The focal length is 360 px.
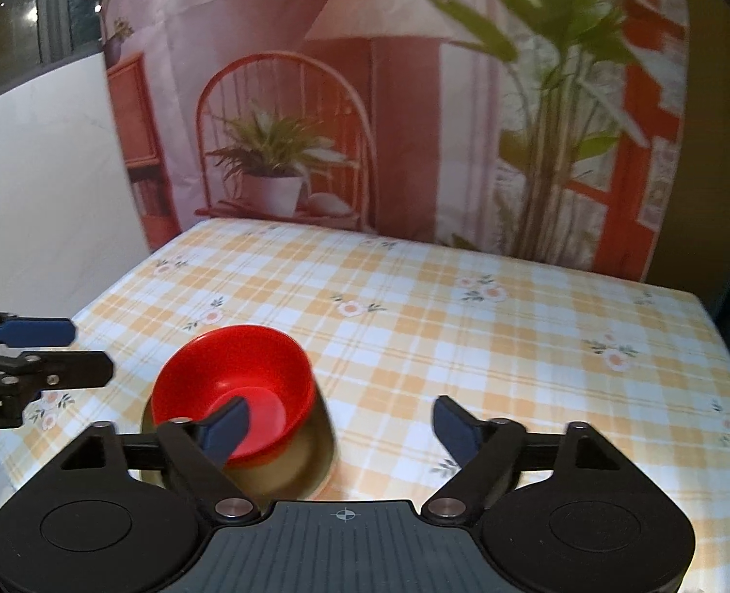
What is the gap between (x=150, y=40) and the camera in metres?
0.562

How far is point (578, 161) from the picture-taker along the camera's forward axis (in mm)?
460

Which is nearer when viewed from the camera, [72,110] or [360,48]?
[360,48]

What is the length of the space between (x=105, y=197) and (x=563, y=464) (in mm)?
1194

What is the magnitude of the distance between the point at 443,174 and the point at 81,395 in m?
0.610

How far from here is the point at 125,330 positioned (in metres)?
0.402

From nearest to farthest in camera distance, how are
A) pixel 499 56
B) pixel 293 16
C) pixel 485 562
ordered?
pixel 485 562
pixel 499 56
pixel 293 16

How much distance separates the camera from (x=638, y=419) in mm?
267

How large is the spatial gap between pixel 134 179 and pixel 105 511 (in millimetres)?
1058

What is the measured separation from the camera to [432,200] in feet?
1.989

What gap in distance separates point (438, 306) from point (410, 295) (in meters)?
0.039

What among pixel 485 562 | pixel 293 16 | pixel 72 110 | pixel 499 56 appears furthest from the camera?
pixel 72 110

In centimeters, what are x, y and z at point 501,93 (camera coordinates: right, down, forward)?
(20.9, -30.7, 45.5)

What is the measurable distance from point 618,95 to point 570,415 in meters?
0.457

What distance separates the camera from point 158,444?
7.3 centimetres

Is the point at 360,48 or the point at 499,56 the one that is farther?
the point at 360,48

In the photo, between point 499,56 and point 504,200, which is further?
point 504,200

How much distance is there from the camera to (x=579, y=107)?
414mm

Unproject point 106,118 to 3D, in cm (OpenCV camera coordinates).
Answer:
(-74.9, -54.4, 76.8)

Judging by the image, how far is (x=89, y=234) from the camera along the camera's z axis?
2.816 ft

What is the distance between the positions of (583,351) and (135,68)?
3.423 ft

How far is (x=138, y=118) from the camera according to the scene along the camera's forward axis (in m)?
0.705

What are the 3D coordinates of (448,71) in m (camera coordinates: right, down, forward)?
(0.130, -0.343, 0.464)
